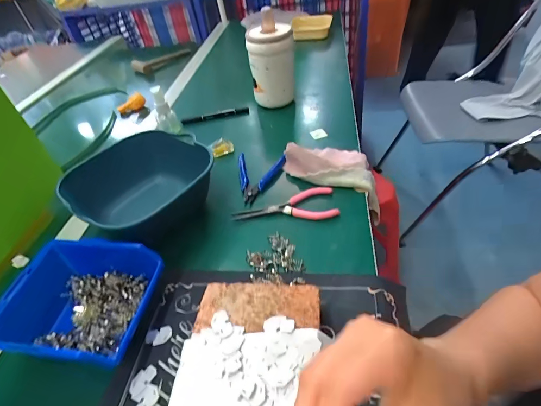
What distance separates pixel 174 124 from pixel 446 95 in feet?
4.02

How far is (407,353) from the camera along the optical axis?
167 mm

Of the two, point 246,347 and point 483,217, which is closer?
point 246,347

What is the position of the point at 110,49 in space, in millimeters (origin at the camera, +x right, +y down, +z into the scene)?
(-677, -652, 1359)

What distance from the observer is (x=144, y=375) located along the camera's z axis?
0.992 feet

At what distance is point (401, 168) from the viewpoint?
61.28 inches

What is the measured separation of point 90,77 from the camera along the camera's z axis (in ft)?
4.97

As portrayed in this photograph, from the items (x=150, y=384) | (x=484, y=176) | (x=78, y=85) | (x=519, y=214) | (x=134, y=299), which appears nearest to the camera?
(x=150, y=384)

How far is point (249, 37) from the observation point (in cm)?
57.5

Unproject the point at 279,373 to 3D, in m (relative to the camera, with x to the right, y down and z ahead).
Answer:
(0.007, 0.130, 0.245)

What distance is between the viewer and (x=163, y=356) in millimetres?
315

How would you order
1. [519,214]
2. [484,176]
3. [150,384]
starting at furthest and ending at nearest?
1. [519,214]
2. [484,176]
3. [150,384]

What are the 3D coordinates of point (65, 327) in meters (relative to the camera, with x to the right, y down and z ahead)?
(-0.219, 0.133, 0.343)

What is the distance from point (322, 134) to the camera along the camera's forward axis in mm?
573

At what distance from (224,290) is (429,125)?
135.4 centimetres

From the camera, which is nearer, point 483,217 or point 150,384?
point 150,384

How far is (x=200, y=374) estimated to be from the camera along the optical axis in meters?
0.25

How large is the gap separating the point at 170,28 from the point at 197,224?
1.71 m

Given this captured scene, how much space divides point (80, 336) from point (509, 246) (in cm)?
150.0

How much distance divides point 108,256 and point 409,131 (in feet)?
4.47

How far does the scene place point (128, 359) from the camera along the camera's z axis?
12.39 inches

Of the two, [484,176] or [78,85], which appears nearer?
[484,176]

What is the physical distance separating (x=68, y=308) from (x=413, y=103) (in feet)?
4.51
